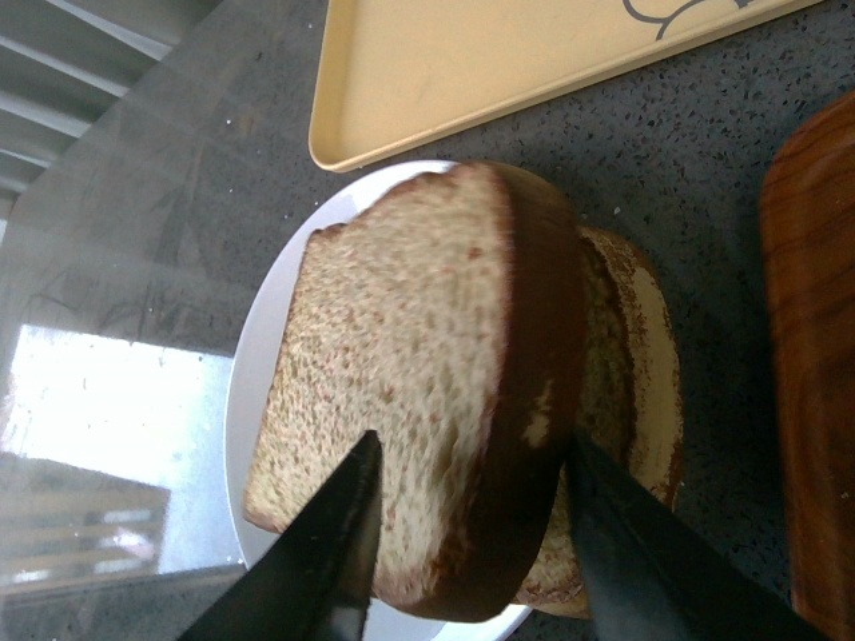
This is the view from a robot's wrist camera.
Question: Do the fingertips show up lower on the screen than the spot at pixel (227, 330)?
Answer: yes

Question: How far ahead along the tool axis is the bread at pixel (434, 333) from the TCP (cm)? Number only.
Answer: 3.0

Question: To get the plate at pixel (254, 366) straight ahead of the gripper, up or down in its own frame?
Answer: down

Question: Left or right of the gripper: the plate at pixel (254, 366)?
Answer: left

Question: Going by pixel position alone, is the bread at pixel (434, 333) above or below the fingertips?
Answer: above

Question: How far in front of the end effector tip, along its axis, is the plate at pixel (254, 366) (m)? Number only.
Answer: 0.152

